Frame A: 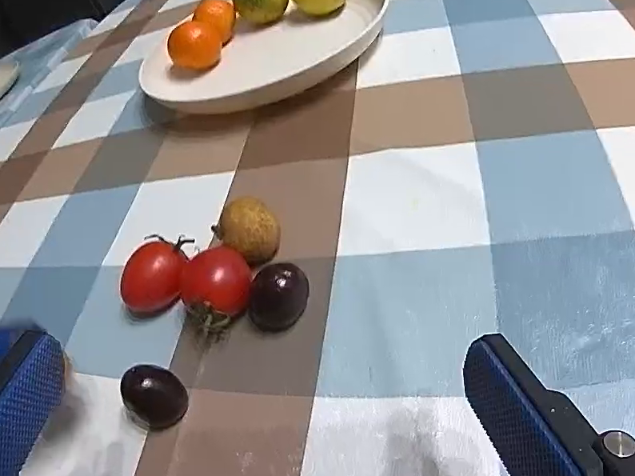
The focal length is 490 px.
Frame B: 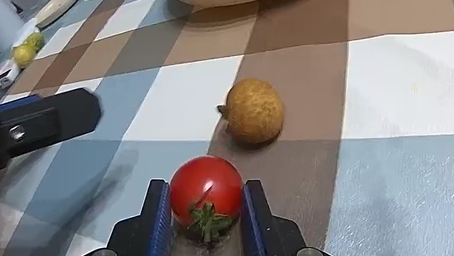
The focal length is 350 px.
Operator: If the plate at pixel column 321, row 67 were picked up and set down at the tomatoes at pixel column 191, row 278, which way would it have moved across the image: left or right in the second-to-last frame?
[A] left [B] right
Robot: A
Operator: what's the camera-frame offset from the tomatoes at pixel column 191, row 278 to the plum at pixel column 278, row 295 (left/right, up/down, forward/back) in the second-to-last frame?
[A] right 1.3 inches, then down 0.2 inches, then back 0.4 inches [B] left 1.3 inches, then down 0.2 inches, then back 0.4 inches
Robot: A
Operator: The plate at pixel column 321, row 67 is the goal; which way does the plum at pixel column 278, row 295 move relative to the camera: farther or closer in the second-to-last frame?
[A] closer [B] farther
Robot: B
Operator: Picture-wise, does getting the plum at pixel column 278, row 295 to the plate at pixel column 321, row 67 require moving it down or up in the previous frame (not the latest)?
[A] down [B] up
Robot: B
